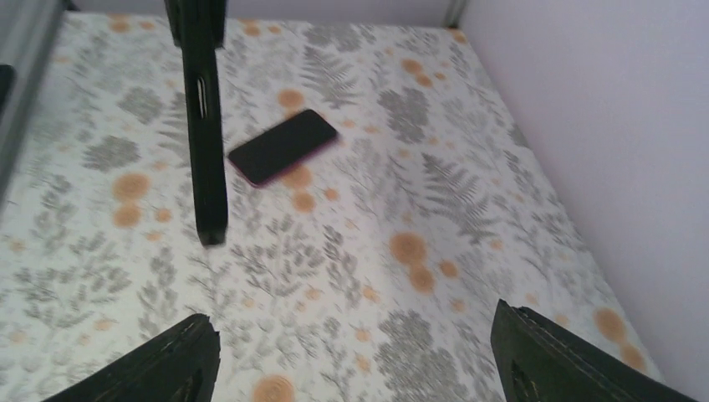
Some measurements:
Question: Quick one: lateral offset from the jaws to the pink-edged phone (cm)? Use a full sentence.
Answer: Laterally, the pink-edged phone lies away from the gripper tips by 13.3 cm left.

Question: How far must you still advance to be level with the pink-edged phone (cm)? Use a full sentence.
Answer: The gripper's remaining advance to be level with the pink-edged phone is 37.9 cm.

